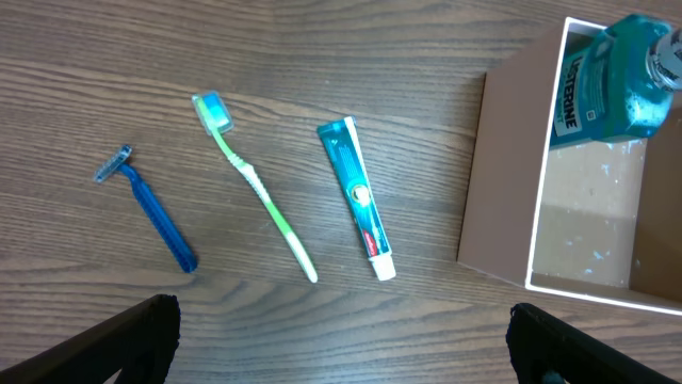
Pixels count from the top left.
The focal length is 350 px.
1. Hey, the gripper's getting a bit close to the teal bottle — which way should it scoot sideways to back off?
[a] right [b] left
b
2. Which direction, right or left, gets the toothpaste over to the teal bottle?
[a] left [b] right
b
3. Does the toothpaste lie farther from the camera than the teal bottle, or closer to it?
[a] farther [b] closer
a
